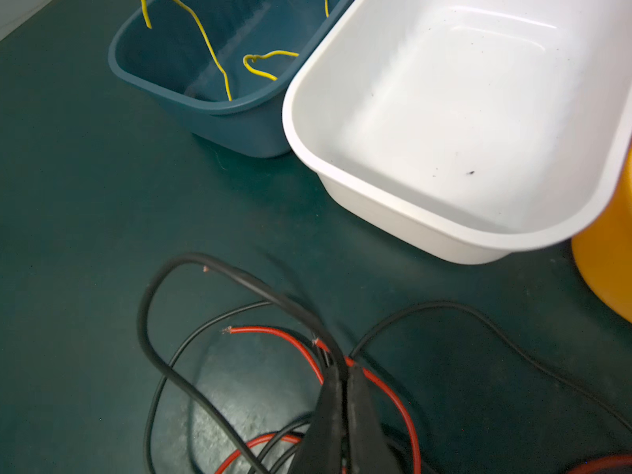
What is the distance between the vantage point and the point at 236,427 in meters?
0.161

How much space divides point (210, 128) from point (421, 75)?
179 millimetres

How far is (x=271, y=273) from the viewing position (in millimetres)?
190

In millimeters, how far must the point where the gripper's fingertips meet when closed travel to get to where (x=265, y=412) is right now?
88

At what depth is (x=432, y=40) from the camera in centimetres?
23.0

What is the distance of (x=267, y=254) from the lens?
196 mm

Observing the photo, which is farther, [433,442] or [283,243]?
[283,243]

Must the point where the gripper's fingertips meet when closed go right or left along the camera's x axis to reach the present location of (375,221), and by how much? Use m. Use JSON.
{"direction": "right", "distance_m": 0.029}

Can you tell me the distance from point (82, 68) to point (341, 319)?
41.8 cm

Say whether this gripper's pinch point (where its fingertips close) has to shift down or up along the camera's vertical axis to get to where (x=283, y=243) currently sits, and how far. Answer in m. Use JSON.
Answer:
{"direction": "up", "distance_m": 0.043}

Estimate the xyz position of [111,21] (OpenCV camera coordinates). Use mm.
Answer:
(-267, -266, 375)

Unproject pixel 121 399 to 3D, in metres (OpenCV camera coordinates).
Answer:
(-0.121, 0.095, 0.185)

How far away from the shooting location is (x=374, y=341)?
0.158 metres

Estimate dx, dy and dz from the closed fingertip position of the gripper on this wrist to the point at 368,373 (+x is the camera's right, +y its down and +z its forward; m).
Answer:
(0.021, 0.025, 0.057)

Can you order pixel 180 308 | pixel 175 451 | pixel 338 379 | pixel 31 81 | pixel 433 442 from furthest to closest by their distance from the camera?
pixel 31 81 → pixel 180 308 → pixel 175 451 → pixel 433 442 → pixel 338 379

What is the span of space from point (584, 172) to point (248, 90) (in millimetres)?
262

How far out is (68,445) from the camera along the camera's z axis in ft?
0.601

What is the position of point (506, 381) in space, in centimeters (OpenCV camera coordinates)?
(10.2, 7.3, 13.5)

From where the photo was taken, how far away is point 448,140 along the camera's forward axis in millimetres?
191

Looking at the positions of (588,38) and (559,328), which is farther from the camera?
(588,38)

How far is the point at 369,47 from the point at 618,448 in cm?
26.3

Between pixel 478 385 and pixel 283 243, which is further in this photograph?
pixel 283 243

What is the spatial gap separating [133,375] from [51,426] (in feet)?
0.178

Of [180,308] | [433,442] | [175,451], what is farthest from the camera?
[180,308]

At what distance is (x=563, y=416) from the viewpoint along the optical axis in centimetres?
12.3

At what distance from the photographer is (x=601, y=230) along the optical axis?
0.372ft

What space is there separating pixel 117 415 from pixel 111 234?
12.7cm
